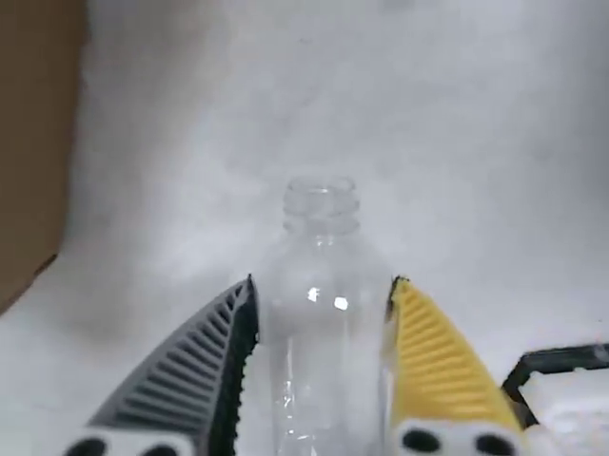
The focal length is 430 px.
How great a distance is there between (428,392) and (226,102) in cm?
8.3

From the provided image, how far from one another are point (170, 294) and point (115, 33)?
0.077 metres

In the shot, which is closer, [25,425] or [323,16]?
[323,16]

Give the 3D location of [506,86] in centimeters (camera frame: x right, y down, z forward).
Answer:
(5.5, -3.6, 11.4)

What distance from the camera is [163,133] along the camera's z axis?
11.5 centimetres

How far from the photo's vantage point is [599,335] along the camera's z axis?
0.151m

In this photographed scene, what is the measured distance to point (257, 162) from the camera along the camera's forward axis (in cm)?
12.0

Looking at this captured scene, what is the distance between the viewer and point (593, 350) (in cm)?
15.1

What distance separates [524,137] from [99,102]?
114mm

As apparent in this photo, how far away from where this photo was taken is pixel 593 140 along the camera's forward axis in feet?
0.397

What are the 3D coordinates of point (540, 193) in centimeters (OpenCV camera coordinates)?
(7.2, -0.9, 12.7)

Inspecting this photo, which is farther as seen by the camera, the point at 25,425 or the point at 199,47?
the point at 25,425

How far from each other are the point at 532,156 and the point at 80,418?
0.182 meters

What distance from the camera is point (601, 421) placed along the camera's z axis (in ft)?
0.466

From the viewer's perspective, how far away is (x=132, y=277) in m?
0.136

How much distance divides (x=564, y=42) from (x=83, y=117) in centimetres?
12.5

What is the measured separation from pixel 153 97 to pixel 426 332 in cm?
8.9

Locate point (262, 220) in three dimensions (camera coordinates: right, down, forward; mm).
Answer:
(-10, -1, 128)

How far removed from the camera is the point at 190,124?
11.5 centimetres

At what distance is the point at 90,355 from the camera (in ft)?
0.496
